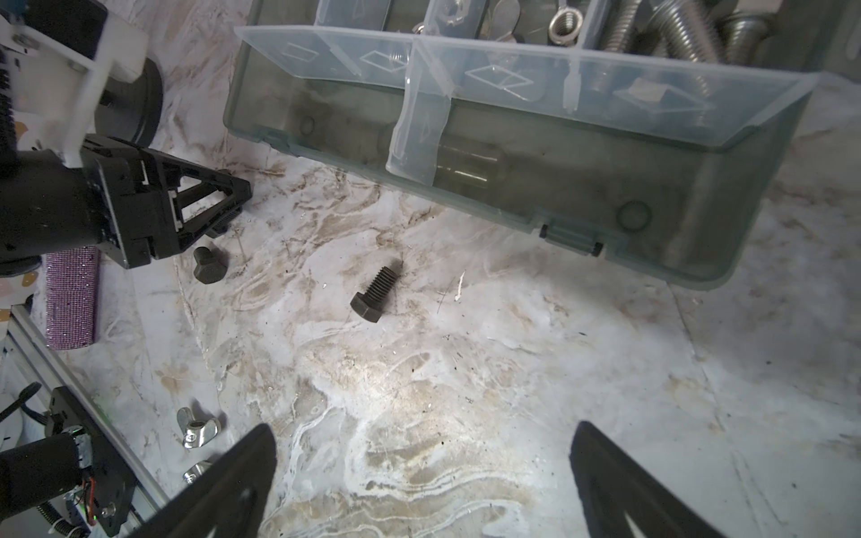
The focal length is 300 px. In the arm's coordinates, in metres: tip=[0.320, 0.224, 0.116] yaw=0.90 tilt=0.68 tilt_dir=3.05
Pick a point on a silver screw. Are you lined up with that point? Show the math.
Silver screw: at (745, 28)
Going straight down, the gripper lands at: (490, 370)
Gap right in the picture ≈ 0.115 m
Gap up in the picture ≈ 0.149 m
Picture right, in the arm's axes = (cos(yaw), sin(yaw)) = (cos(0.90), sin(0.90)) = (0.622, 0.783)
Picture up, in the arm's axes = (-sin(yaw), cos(yaw)) = (-0.783, 0.622)
Move = gap right · picture right + gap up · picture up = 0.115 · (0.622, 0.783) + 0.149 · (-0.783, 0.622) = (-0.045, 0.183) m
Target = tip + move = (0.320, 0.224) + (-0.045, 0.183) = (0.275, 0.407) m
Distance to move = √((-0.045)² + 0.183²) = 0.188 m
Lined up (within 0.02 m)? 0.188 ≥ 0.02, so no
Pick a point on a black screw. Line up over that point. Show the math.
Black screw: at (366, 303)
Going straight down, the gripper lands at: (490, 370)
Gap right in the picture ≈ -0.076 m
Gap up in the picture ≈ 0.037 m
Picture right, in the arm's axes = (cos(yaw), sin(yaw)) = (cos(0.90), sin(0.90)) = (0.622, 0.783)
Picture up, in the arm's axes = (-sin(yaw), cos(yaw)) = (-0.783, 0.622)
Move = gap right · picture right + gap up · picture up = -0.076 · (0.622, 0.783) + 0.037 · (-0.783, 0.622) = (-0.076, -0.036) m
Target = tip + move = (0.320, 0.224) + (-0.076, -0.036) = (0.244, 0.188) m
Distance to move = √((-0.076)² + (-0.036)²) = 0.084 m
Lined up before moving (within 0.02 m)? 0.084 ≥ 0.02, so no
